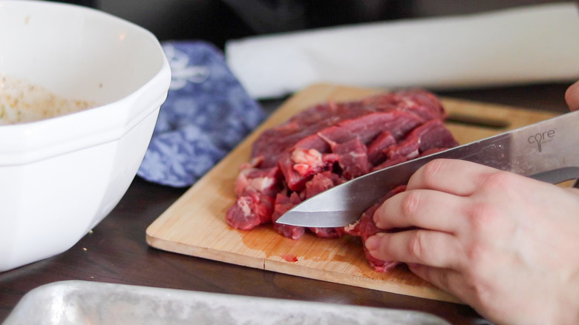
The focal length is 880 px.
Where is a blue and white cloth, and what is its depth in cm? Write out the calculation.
Location: (197, 116)
Edge pixels: (174, 186), (217, 50)
Span in pixels = √((217 - 174)² + (186 - 50)²) = 143 px
Actual span ≈ 14.4 cm
Depth = focal length · actual span / span in pixels = 880 · 14.4 / 143 = 88.6 cm
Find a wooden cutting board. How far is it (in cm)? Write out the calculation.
Location: (306, 251)
Edge pixels: (152, 245), (553, 114)
Span in pixels = √((553 - 152)² + (245 - 114)²) = 422 px
Actual span ≈ 33.6 cm
Depth = focal length · actual span / span in pixels = 880 · 33.6 / 422 = 70.1 cm
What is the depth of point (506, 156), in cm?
68.9
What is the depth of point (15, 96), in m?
0.735
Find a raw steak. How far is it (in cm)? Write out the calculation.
Location: (335, 156)
Edge pixels: (228, 210), (442, 105)
Span in pixels = √((442 - 228)² + (210 - 105)²) = 238 px
Actual span ≈ 20.2 cm
Depth = focal length · actual span / span in pixels = 880 · 20.2 / 238 = 74.7 cm
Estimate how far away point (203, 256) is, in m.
0.691
